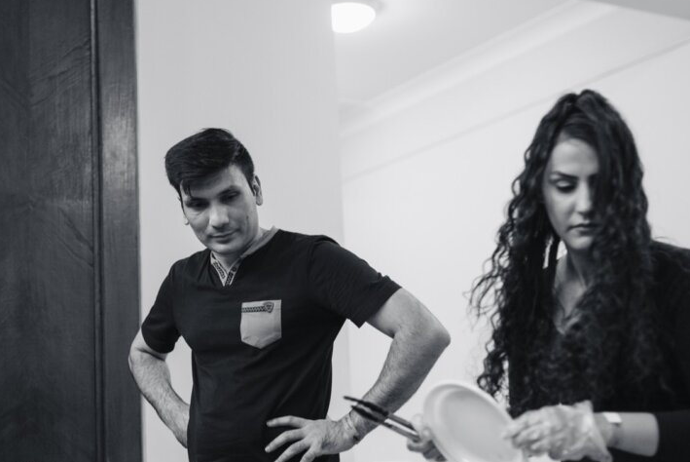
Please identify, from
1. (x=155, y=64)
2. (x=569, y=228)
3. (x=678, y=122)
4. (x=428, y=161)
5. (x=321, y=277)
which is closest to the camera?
(x=569, y=228)

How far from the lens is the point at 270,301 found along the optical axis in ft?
7.12

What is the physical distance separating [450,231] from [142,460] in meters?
3.90

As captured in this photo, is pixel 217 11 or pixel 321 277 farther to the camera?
pixel 217 11

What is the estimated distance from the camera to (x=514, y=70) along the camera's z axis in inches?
233

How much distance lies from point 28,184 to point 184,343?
0.55 meters

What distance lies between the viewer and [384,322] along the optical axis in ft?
7.09

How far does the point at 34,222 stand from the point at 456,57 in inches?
160

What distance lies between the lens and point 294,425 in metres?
2.05

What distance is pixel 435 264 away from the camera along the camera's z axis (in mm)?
6338

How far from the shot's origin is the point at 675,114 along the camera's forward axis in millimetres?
4976

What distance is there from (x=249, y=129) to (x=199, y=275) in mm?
681

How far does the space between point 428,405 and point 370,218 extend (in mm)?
5667

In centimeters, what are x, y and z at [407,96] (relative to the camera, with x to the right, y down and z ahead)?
(39, -84, 670)

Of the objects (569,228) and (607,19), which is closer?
(569,228)

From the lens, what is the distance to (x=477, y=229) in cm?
603

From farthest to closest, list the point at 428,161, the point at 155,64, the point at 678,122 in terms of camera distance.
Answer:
the point at 428,161 > the point at 678,122 > the point at 155,64

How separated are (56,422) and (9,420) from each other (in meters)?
0.11

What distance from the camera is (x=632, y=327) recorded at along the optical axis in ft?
4.64

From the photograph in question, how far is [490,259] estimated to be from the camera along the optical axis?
1.65 m

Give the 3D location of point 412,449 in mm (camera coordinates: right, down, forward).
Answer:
(94, 308, 1493)

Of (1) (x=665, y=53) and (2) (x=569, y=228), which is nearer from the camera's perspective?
(2) (x=569, y=228)

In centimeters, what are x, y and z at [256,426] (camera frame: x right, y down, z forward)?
(-18, 39, 212)
